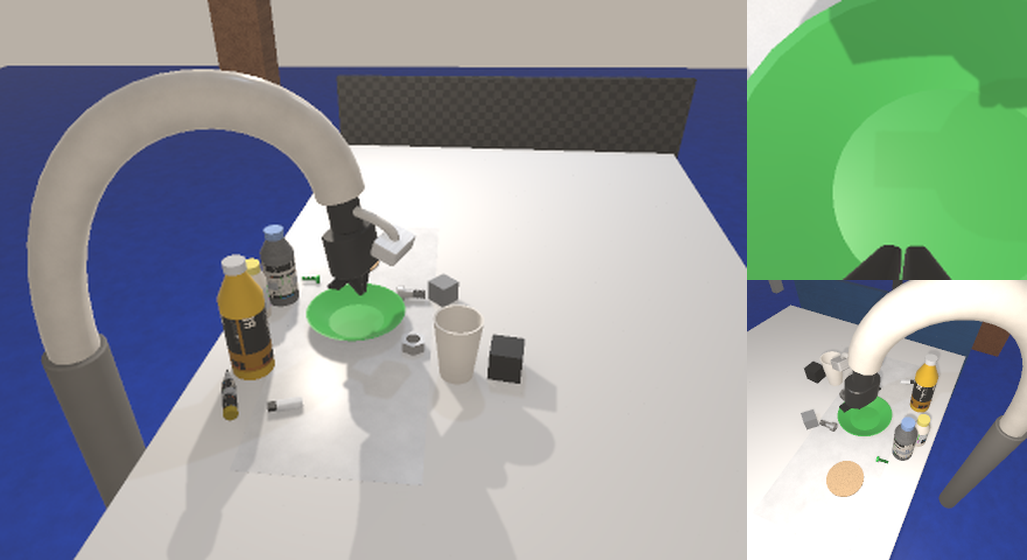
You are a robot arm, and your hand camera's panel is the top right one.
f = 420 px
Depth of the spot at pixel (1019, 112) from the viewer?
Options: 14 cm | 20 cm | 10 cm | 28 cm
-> 14 cm
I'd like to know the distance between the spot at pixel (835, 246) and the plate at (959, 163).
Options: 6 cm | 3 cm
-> 6 cm
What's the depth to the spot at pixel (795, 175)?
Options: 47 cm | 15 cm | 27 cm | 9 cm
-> 15 cm
